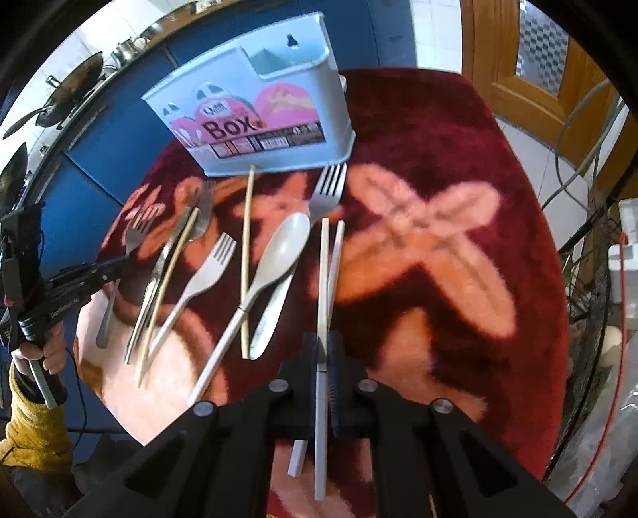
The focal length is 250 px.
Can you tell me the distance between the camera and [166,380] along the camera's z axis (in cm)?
16.4

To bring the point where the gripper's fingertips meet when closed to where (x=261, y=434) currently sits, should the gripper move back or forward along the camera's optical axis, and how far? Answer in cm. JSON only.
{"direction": "back", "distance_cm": 7.4}

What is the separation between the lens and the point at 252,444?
5.1 cm

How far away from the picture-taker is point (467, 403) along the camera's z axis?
0.110 m

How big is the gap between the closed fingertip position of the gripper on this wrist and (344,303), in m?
0.035

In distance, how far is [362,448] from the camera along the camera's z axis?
0.379 feet

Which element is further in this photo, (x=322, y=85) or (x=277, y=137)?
(x=277, y=137)

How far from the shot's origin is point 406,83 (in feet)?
0.867

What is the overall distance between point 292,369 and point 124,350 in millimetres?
224

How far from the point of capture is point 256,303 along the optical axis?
17.0cm

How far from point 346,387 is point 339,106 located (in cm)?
21.5

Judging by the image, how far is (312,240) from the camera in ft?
0.595

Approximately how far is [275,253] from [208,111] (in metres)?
0.150

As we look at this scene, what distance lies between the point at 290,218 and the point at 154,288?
0.497 feet

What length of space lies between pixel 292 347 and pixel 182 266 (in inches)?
5.40

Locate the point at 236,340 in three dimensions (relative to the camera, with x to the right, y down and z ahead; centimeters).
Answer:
(-5.9, 4.5, 16.3)

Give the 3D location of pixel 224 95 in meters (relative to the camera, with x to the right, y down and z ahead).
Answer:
(-0.079, -0.151, 0.151)

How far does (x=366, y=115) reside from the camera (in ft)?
0.800

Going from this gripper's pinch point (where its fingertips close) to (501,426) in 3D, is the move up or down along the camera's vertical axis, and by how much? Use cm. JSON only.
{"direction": "down", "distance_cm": 5.4}

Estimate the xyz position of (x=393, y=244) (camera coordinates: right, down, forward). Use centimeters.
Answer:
(5.1, -2.3, 16.4)

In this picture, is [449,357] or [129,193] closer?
[449,357]

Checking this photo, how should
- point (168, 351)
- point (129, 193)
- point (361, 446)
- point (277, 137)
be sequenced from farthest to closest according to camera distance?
point (129, 193) > point (277, 137) > point (168, 351) > point (361, 446)

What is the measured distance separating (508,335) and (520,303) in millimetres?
25

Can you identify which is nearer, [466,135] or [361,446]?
[361,446]

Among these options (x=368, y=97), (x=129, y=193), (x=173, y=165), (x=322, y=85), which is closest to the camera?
(x=322, y=85)

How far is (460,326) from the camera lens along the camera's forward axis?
0.419ft

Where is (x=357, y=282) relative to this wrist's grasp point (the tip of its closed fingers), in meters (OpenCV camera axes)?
(0.023, -0.033, 0.028)
